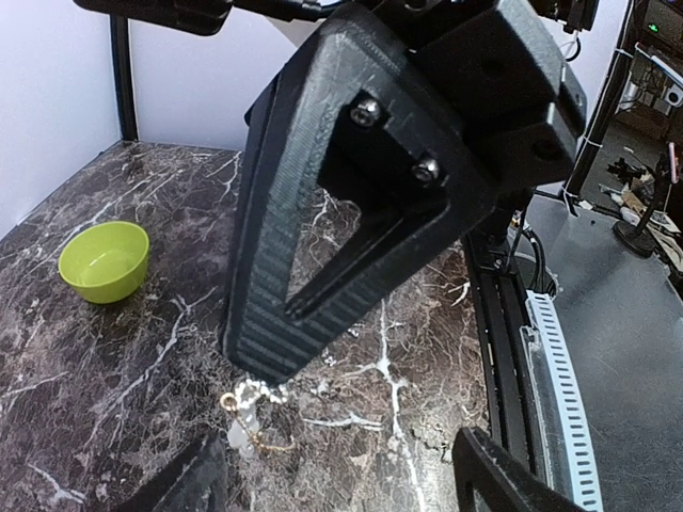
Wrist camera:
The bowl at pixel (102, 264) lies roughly 16 in from the fingertips.
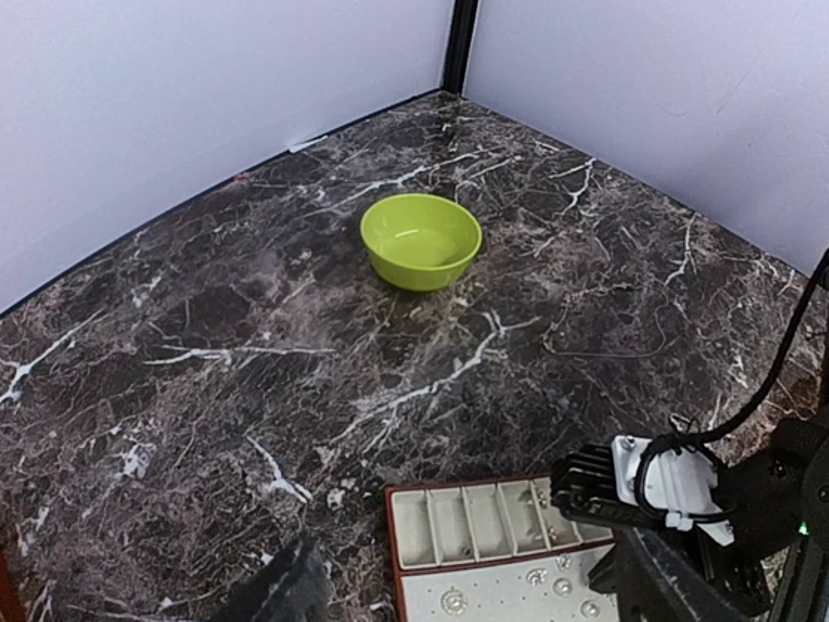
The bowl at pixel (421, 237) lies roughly 17 in from the fingertips.
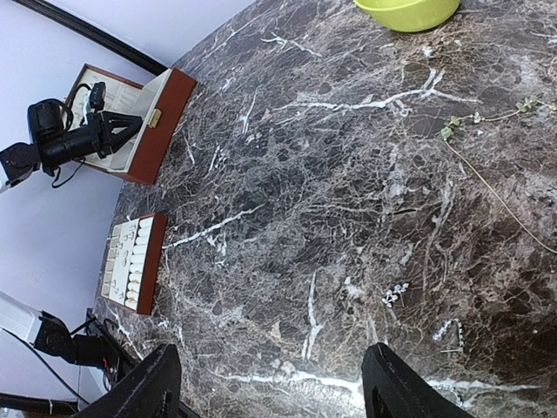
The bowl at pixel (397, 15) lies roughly 10 in from the fingertips.
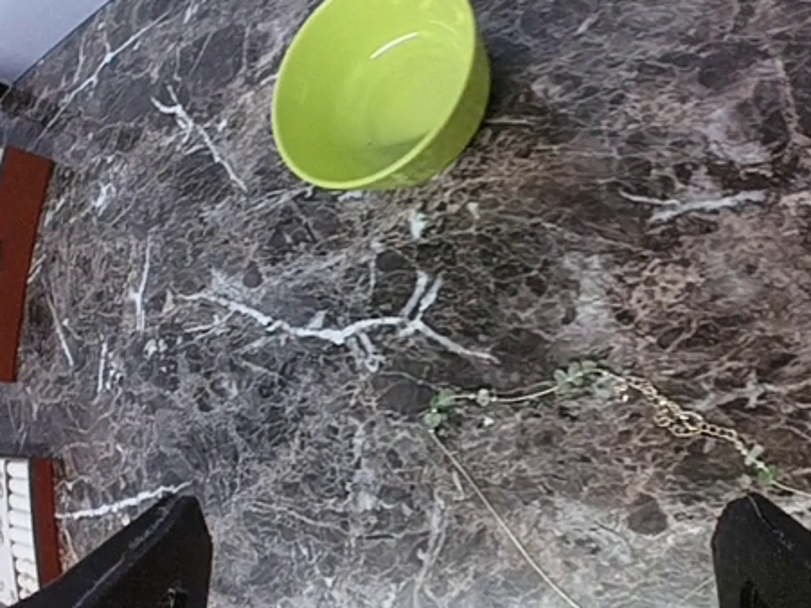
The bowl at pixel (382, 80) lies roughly 10 in from the fingertips.
